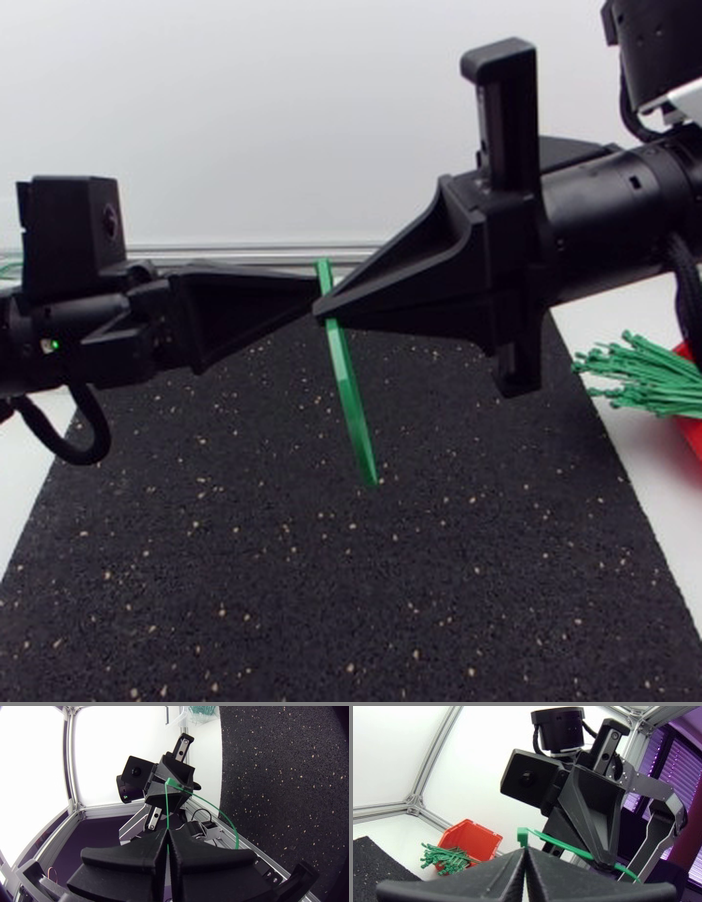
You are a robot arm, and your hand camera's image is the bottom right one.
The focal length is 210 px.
From the surface at [404, 835] to the surface at [383, 776] it is 8.4 in.
From the surface at [675, 775] to the surface at [568, 793] it is 119.4 in.
From the surface at [469, 726] to the surface at [611, 838] it is 31.8 in.
The surface at [469, 726] sits 31.4 in from the camera.
The distance from the camera to the surface at [675, 775] is 94.1 in.
